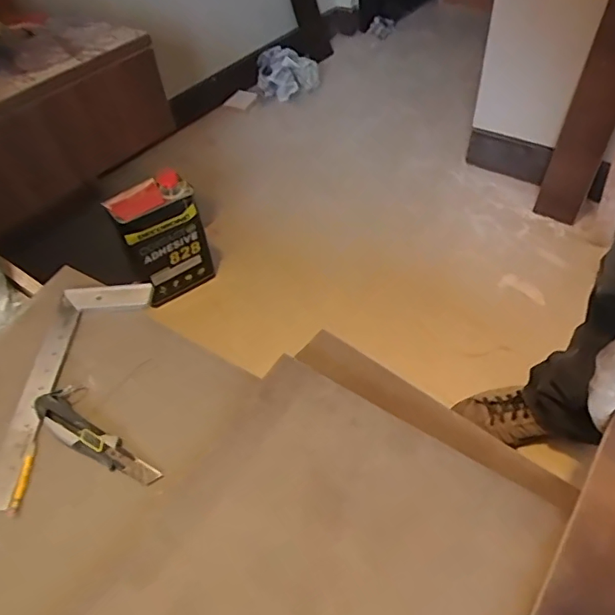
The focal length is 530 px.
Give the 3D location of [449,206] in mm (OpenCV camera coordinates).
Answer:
(377, -269, 1405)

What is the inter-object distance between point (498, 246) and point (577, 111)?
0.330m

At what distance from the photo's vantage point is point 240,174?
164.0 cm

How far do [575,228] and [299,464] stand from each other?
106.4cm

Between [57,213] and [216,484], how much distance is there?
87.0 cm

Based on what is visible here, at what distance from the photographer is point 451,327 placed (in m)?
1.123

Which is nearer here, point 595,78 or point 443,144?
point 595,78

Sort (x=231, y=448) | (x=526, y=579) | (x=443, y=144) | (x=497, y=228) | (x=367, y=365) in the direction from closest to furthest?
(x=526, y=579) → (x=231, y=448) → (x=367, y=365) → (x=497, y=228) → (x=443, y=144)

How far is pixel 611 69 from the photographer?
3.504 feet

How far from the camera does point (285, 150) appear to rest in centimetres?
174.9

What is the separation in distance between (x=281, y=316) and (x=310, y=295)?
0.099 m

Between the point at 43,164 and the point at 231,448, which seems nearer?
the point at 231,448

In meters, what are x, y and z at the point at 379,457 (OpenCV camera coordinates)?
(0.072, 0.149, 0.527)

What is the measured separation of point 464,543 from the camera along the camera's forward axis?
478mm

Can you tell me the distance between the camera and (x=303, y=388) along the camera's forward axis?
59.0cm

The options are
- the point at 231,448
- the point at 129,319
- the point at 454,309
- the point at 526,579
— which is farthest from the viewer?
the point at 454,309

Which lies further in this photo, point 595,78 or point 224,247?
point 224,247

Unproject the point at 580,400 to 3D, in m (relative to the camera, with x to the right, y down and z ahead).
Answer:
(0.394, 0.134, 0.763)

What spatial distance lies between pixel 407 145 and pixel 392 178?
0.641 ft

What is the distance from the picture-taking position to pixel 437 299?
1.193 meters

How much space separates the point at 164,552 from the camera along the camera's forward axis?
0.496 metres

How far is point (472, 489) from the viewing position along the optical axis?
50.5cm

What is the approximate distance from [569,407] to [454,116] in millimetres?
1326
